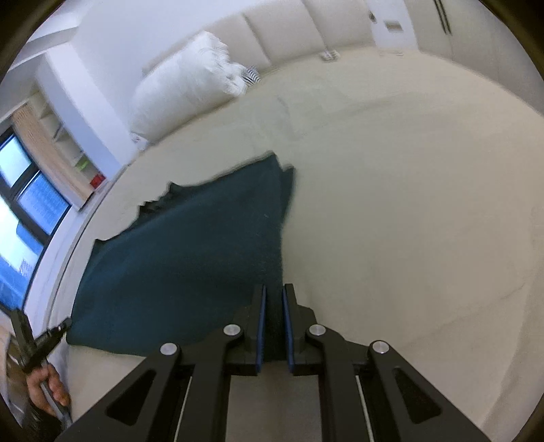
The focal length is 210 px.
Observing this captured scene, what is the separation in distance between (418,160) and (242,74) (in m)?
1.328

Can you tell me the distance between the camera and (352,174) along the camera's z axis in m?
0.219

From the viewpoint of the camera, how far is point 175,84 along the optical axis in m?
0.767

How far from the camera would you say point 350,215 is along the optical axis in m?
0.186

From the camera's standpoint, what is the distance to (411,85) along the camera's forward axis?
0.319m

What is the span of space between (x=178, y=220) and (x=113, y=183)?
1744 millimetres

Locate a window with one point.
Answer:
(20, 204)

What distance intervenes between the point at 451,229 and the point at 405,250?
0.051 m

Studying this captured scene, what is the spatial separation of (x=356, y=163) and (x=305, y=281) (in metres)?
0.158

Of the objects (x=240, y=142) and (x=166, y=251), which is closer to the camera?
(x=166, y=251)

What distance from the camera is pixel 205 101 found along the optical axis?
2.813ft

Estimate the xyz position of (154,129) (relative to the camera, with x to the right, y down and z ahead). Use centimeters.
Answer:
(-65.2, -59.3, 92.2)

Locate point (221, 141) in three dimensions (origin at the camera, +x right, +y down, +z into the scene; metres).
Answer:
(-0.123, -0.235, 0.472)

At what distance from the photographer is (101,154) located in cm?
141.1

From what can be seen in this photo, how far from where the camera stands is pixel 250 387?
0.123 metres

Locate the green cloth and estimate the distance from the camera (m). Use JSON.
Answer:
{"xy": [190, 258], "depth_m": 0.205}

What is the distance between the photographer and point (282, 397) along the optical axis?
0.111m

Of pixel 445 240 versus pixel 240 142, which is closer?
pixel 445 240

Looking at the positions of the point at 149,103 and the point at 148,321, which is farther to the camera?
the point at 149,103
